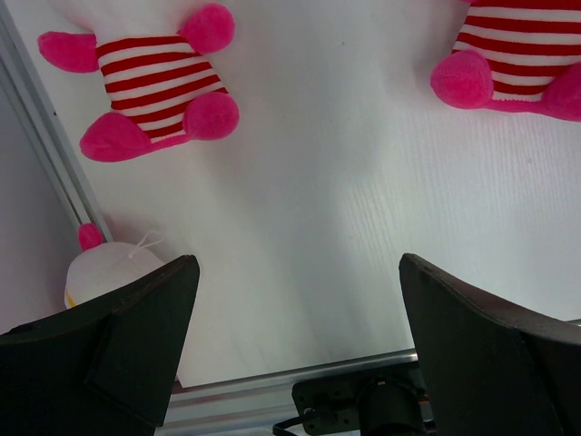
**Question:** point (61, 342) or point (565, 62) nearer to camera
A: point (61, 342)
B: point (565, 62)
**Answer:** A

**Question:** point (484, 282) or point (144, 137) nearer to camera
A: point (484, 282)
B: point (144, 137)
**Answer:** B

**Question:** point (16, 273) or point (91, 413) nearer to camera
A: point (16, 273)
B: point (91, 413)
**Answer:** B

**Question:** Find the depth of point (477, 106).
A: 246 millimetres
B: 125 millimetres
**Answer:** A

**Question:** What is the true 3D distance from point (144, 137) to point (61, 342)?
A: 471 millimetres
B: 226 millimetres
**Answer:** B

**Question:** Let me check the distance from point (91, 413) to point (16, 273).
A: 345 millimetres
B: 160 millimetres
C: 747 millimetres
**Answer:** A

